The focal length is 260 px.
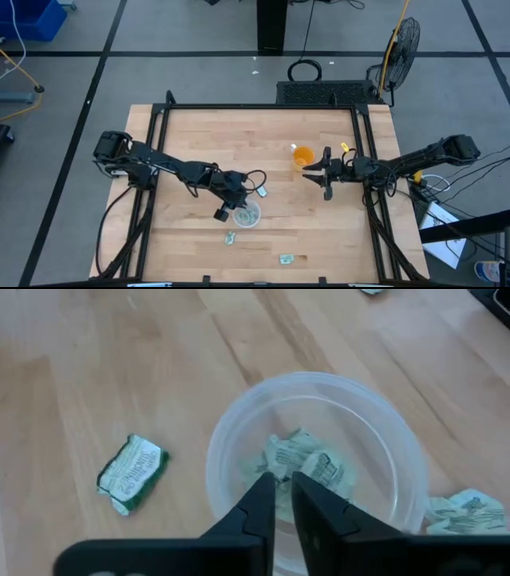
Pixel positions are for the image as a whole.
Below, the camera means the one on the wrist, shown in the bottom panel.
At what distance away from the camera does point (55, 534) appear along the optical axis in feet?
0.534

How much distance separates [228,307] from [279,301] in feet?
0.154

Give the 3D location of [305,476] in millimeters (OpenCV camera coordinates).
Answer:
(20, 17, 100)

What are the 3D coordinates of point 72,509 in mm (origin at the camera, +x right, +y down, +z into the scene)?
(-119, 51, 168)

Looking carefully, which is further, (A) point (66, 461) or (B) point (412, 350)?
(B) point (412, 350)

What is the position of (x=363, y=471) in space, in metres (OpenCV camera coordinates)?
(0.075, 0.026, 0.176)

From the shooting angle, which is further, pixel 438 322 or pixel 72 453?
pixel 438 322

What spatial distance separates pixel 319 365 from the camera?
210 mm

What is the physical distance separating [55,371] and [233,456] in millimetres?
175

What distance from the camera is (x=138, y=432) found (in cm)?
18.9

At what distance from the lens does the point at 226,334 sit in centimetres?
22.2

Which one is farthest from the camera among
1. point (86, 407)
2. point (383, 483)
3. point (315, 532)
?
point (86, 407)

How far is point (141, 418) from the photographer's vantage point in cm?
19.3

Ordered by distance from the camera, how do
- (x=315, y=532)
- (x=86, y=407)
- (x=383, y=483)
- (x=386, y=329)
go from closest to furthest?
(x=315, y=532), (x=383, y=483), (x=86, y=407), (x=386, y=329)

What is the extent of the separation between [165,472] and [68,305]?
0.192m

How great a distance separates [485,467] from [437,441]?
0.112 feet

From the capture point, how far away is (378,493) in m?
0.170

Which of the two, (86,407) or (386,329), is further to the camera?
(386,329)

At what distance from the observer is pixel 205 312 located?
23.3 centimetres

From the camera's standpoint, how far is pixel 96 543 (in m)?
0.035

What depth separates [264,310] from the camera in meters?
0.233

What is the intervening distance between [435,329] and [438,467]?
0.414 ft

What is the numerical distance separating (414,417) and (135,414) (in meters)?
0.209
